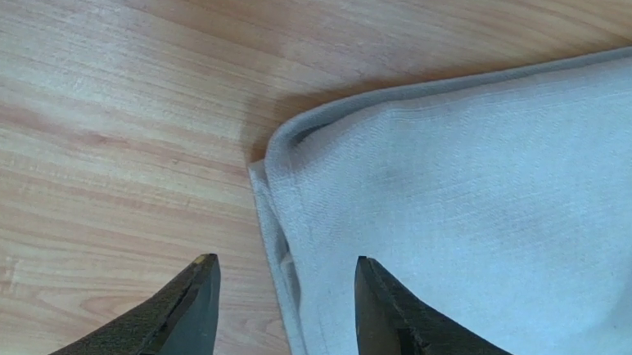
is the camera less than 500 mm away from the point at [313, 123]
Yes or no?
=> yes
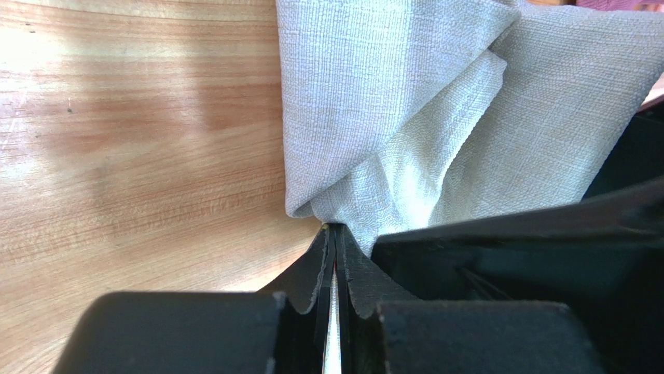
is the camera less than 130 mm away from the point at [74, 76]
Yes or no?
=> yes
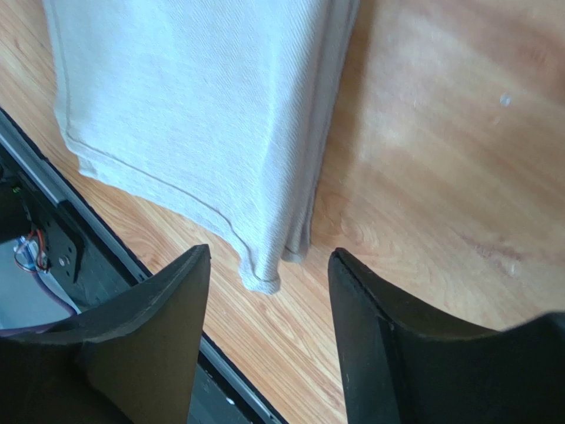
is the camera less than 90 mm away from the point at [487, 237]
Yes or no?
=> no
